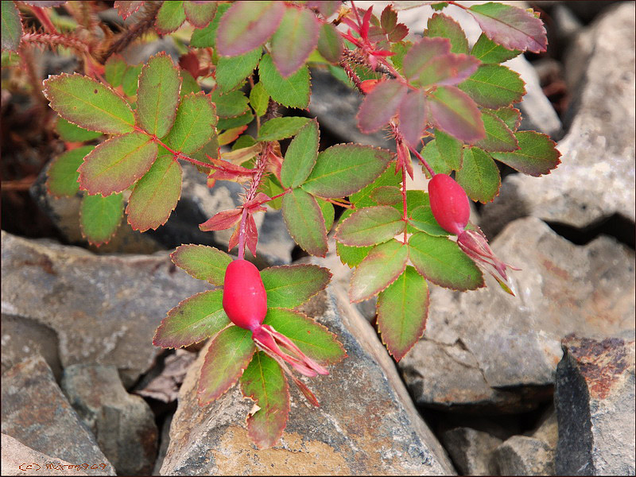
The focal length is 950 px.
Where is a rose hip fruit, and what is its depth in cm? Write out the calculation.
Location: (244, 295)
Edge pixels: (238, 259), (251, 330)
Span in the image = √((251 - 238)² + (330 - 259)²) = 72 px
Physical span ≈ 1.7 cm
Depth = focal length × physical span / span in the image = 950 × 1.7 / 72 = 22.4 cm
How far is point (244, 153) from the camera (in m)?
0.297
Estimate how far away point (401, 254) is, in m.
0.248
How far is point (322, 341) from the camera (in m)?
0.239
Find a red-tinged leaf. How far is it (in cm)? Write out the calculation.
Location: (403, 312)
Edge pixels: (394, 358), (412, 267)
Span in the image = √((412 - 394)² + (358 - 267)²) = 93 px
Physical span ≈ 2.5 cm
Depth = focal length × physical span / span in the image = 950 × 2.5 / 93 = 25.5 cm
